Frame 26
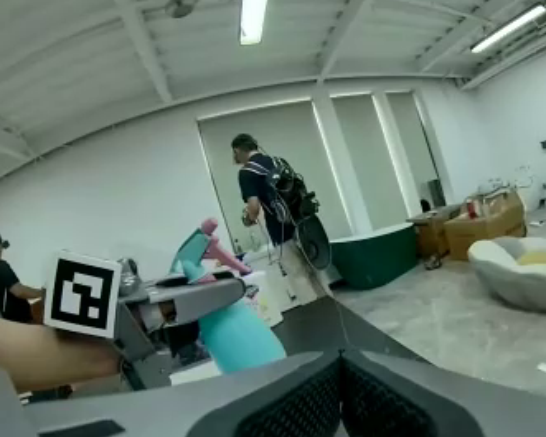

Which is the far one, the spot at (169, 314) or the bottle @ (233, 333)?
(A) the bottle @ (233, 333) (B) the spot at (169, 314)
A
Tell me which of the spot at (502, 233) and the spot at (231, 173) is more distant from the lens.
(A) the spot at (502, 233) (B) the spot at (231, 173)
B
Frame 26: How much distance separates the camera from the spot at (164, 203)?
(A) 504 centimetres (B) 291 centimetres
B
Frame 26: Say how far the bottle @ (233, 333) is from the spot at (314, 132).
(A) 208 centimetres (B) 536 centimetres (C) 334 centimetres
C
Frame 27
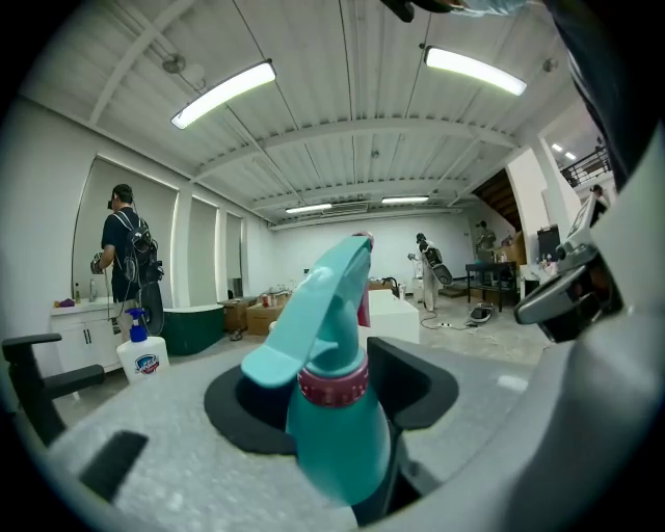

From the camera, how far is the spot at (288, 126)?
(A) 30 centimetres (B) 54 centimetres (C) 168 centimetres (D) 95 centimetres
C
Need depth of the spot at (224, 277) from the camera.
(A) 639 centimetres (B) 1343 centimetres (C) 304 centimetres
C
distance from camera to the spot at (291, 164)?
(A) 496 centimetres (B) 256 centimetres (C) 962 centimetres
B
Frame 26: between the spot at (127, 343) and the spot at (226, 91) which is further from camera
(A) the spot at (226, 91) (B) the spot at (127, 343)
A
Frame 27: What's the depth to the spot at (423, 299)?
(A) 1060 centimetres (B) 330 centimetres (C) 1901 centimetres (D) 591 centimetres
B
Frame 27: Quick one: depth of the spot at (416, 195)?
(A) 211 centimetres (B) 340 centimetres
B
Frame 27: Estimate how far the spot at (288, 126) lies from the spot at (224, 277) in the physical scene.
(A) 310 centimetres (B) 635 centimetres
A
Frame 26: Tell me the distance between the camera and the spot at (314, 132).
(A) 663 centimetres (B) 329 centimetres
B
